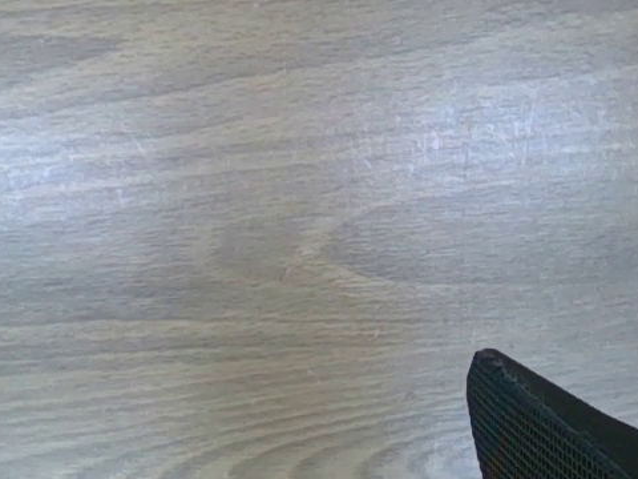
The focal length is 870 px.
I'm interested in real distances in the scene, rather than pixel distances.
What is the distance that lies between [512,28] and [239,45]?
0.082 metres

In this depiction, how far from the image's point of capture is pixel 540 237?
0.267 m

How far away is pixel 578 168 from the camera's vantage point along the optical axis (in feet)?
0.874

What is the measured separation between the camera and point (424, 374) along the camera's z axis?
0.874 feet

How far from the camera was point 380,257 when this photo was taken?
0.871 feet

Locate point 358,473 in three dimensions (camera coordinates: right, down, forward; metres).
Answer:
(0.011, 0.072, 0.266)

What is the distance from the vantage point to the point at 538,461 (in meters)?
0.117

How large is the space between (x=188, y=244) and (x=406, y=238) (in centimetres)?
6.6

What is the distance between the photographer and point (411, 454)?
267 mm

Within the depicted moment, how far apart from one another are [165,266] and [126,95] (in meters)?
0.054

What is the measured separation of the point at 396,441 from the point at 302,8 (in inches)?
5.29

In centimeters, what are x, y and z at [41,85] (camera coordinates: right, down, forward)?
(-8.6, -4.7, 26.2)

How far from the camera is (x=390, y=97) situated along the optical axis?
10.43 inches

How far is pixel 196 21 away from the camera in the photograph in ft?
0.864

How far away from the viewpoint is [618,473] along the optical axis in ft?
0.307

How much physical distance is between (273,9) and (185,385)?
11.8 centimetres

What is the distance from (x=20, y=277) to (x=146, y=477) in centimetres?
7.4

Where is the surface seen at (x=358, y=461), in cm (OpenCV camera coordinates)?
(1.1, 6.8, 26.6)
